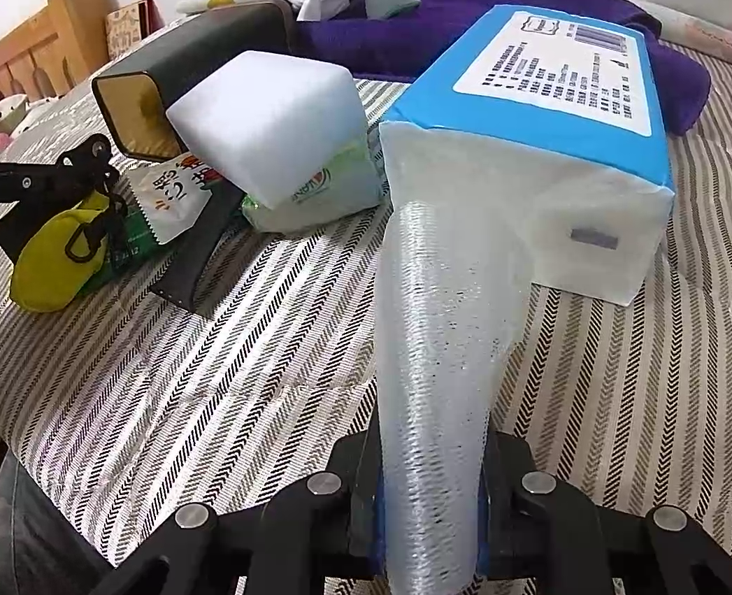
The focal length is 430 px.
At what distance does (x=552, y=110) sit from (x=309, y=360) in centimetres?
11.3

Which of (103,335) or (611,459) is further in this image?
(103,335)

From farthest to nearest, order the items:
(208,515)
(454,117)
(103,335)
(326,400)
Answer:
(103,335)
(326,400)
(454,117)
(208,515)

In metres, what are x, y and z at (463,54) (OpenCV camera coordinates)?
(0.035, -0.095, 0.145)

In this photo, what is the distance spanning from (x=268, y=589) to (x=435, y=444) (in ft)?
0.145

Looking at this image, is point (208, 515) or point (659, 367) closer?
point (208, 515)

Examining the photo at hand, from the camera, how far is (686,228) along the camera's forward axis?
154 millimetres

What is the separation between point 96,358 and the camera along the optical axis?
158 millimetres

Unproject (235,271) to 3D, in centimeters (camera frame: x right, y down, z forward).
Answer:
(-5.5, -1.0, 17.4)

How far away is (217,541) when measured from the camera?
0.066m

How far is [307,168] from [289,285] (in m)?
0.045

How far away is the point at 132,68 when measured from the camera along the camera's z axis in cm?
19.4

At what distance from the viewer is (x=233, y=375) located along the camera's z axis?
145 millimetres

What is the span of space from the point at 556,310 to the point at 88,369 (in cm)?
18.8

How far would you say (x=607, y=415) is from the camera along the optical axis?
0.116m

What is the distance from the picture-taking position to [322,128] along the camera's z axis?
0.139 metres

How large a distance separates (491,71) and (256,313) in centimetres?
12.3

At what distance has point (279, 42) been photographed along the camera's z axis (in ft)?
0.812

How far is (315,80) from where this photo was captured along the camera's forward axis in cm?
13.8

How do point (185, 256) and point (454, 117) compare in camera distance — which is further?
point (185, 256)

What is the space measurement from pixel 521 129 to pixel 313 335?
9.6 cm

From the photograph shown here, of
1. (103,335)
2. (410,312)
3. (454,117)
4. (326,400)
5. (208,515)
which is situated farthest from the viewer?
(103,335)

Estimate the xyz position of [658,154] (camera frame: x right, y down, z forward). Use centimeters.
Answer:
(8.2, -4.1, 9.7)
